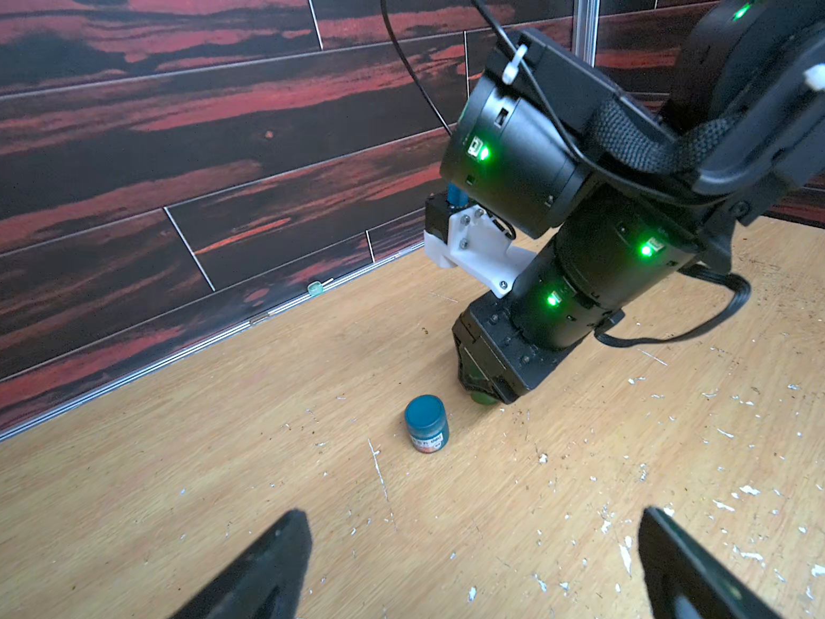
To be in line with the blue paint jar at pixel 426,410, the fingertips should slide 0.031 meters left.
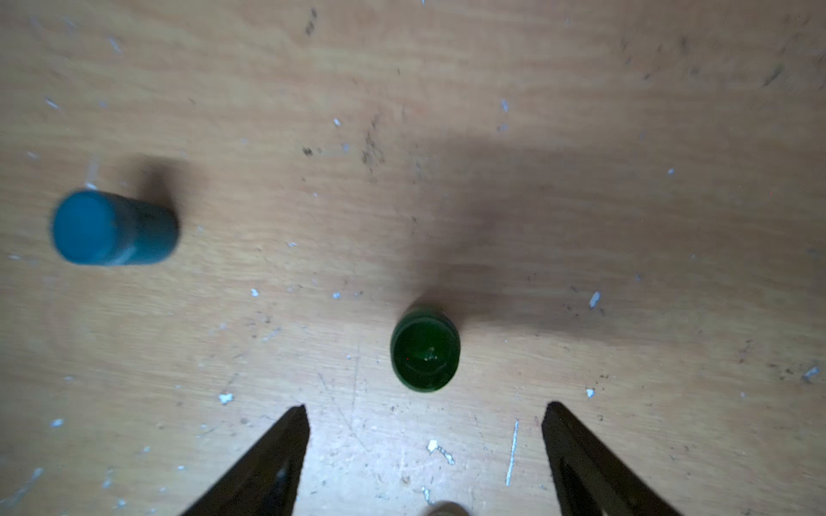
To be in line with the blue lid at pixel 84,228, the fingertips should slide 0.153 meters left.
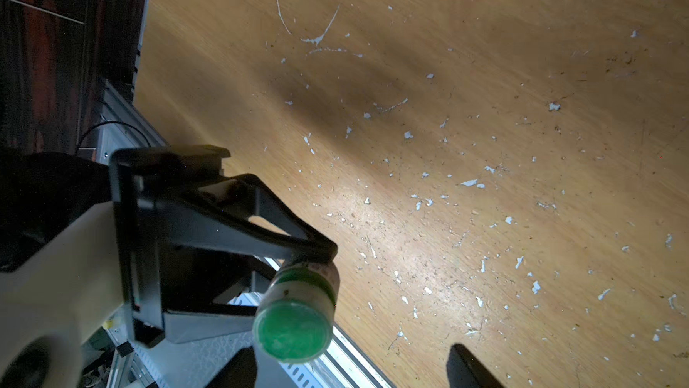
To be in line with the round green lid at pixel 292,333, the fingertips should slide 0.021 meters left.
